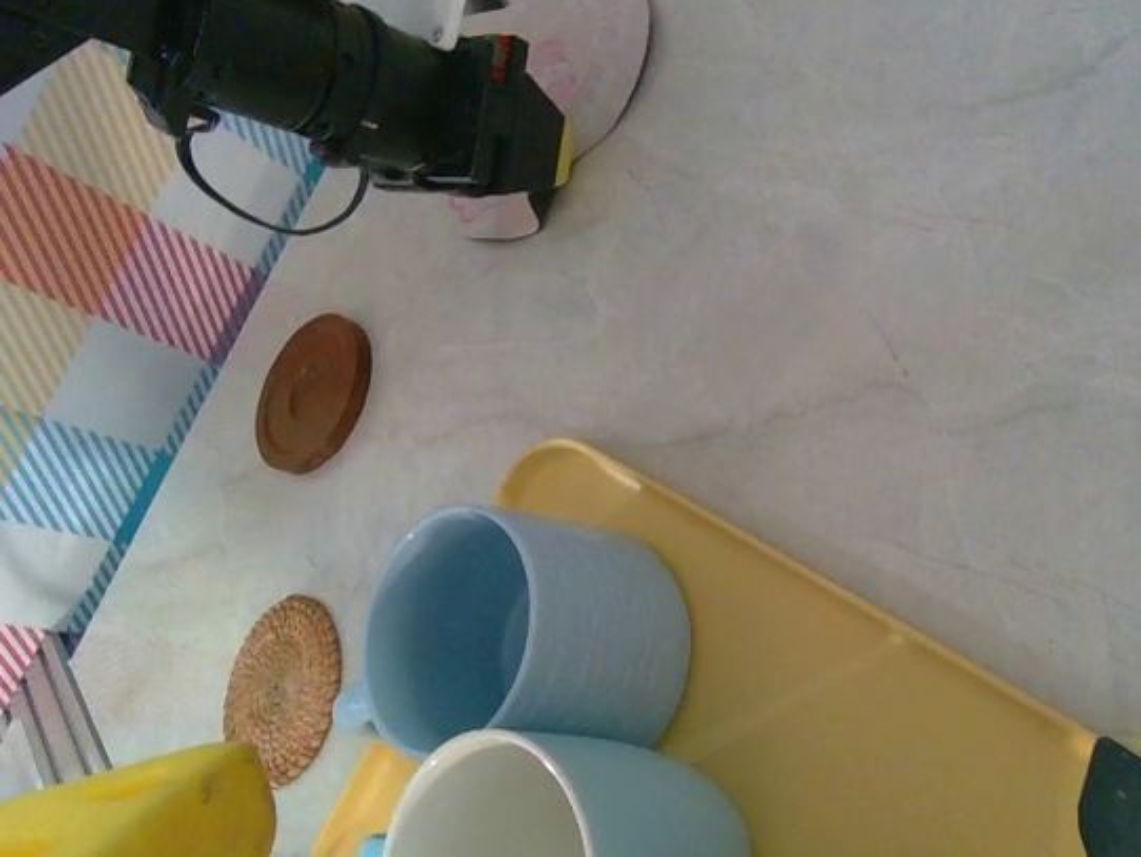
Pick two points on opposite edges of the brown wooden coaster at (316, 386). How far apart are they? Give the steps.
True span ≈ 10.7 cm
Opposite edges: (277, 468), (350, 321)
Span in the image = √((350 − 277)² + (468 − 321)²) = 164 px
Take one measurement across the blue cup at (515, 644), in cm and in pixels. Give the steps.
True span ≈ 12.3 cm
Opposite edges: (370, 613), (685, 681)
Span in the image = √((685 − 370)² + (681 − 613)²) = 322 px
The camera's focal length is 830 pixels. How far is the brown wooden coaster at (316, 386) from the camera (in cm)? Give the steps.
Depth = focal length × true span / span in the image = 830 × 10.7 / 164 = 54.2 cm
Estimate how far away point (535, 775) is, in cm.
26.9
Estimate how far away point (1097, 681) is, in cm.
24.7
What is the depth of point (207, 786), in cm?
8.2
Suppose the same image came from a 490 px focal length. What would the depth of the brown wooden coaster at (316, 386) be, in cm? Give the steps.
Depth = focal length × true span / span in the image = 490 × 10.7 / 164 = 32.0 cm
